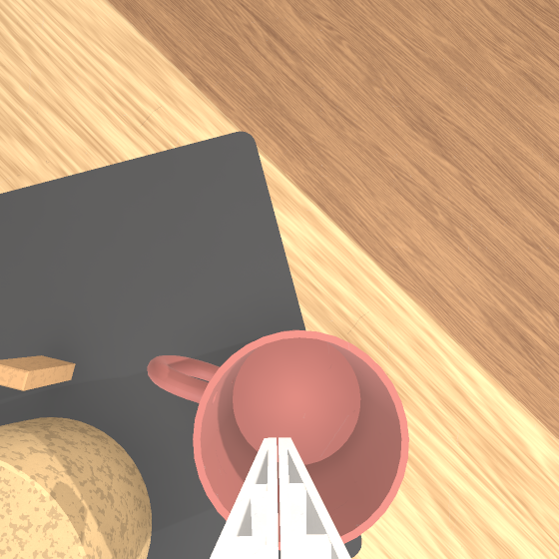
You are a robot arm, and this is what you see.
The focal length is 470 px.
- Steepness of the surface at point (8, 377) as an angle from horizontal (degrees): 0°
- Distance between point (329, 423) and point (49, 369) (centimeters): 17 cm
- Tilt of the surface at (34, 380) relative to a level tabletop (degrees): 90°
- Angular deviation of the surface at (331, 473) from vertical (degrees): 0°
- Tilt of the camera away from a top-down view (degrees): 6°
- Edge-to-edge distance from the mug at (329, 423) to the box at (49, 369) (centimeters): 7 cm
